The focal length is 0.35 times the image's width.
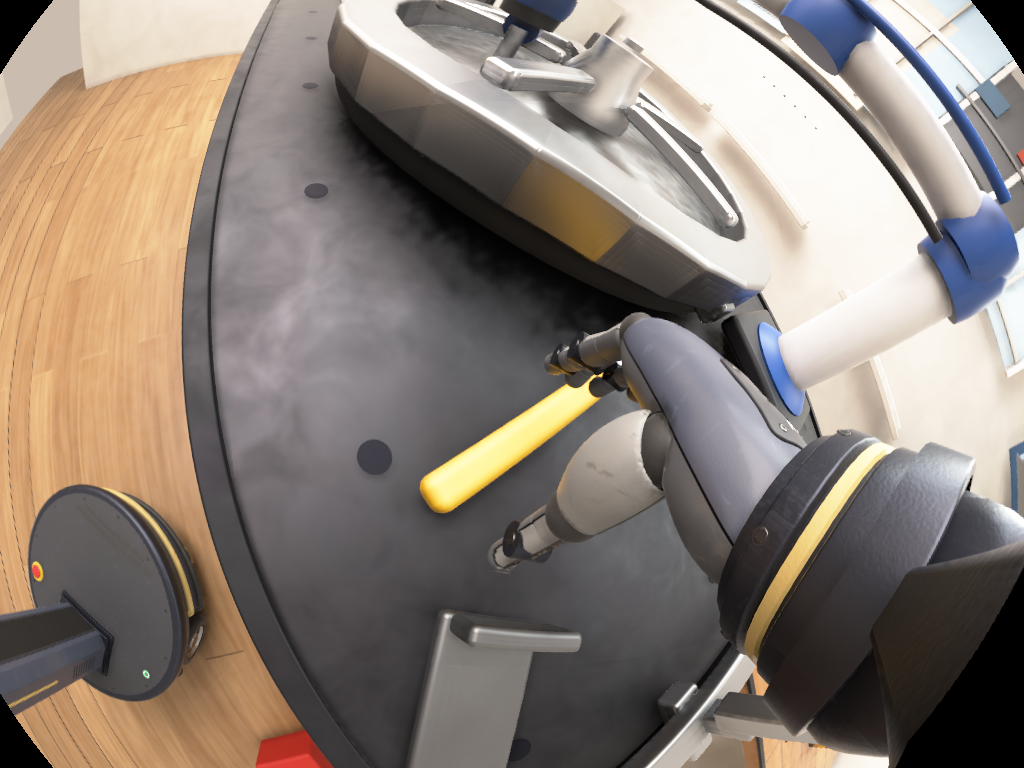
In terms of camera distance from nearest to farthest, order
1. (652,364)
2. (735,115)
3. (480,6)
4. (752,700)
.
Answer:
(652,364) < (752,700) < (480,6) < (735,115)

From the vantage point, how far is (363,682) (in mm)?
172

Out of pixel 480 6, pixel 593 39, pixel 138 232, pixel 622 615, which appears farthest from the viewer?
pixel 593 39

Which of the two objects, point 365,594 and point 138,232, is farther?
point 138,232

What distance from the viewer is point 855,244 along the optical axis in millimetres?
1329

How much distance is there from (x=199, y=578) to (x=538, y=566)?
1.030m

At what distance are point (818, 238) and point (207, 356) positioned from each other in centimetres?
264.1

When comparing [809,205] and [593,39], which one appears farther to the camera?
[593,39]

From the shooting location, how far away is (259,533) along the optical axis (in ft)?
0.598

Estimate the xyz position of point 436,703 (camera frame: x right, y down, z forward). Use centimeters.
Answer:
(-5.2, 21.9, 17.5)

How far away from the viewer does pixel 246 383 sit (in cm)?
21.2

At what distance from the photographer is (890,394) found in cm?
123.9

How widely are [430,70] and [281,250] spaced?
0.219 metres

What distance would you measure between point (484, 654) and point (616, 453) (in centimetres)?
21.1

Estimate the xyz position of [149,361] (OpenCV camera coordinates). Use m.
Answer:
(-1.153, -0.072, 0.730)

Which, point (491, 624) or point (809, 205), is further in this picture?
point (809, 205)

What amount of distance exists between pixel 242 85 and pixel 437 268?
44.1cm

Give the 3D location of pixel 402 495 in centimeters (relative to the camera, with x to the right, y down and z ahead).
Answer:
(-7.8, 8.0, 24.1)

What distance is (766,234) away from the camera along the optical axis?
5.940ft

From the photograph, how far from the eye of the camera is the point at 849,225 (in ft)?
4.345

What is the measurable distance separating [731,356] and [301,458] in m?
0.665

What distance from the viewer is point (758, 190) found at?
1752mm

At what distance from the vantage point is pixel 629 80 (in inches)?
18.30
